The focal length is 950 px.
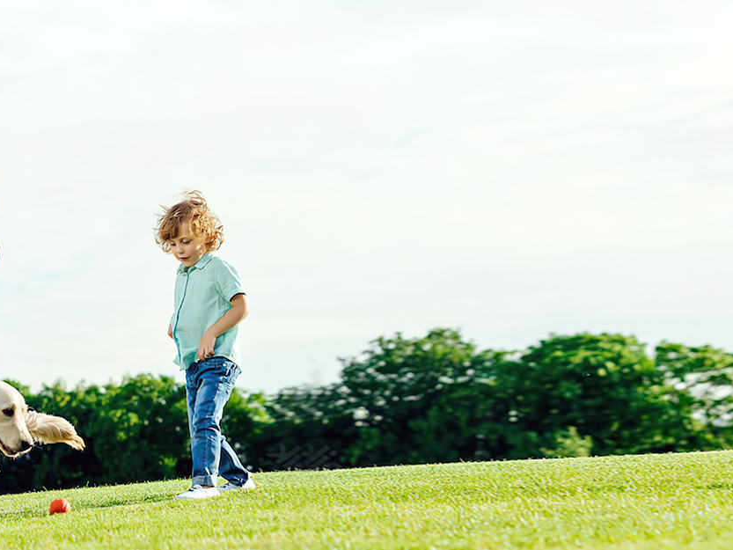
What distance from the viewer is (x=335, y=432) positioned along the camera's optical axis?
11918mm

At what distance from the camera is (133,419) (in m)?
11.5

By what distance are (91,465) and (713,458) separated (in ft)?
25.0

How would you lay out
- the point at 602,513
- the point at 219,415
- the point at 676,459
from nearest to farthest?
the point at 602,513
the point at 219,415
the point at 676,459

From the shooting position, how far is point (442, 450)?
11.5 meters

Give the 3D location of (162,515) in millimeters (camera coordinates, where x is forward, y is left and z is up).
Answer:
(4675, 1021, -1203)

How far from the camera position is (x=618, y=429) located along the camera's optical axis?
1190cm

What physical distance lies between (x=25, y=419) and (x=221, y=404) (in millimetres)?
1186

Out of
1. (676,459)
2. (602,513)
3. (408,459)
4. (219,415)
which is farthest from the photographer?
(408,459)

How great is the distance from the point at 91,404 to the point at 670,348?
7343 millimetres

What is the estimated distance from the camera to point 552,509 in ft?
14.1

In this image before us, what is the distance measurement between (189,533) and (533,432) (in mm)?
8348

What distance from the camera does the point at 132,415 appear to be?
37.6 feet

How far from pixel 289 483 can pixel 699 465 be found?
265cm

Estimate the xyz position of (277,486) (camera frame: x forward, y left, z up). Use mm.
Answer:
(6212, 587, -1392)

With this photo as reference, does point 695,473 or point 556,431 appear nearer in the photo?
point 695,473

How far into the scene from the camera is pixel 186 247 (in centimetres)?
581

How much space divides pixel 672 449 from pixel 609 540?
909 centimetres

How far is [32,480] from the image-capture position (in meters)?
11.5

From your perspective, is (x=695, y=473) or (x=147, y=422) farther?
(x=147, y=422)

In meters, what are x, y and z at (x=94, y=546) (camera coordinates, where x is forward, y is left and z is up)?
(3.80, 1.11, -1.11)

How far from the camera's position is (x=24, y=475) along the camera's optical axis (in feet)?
38.1
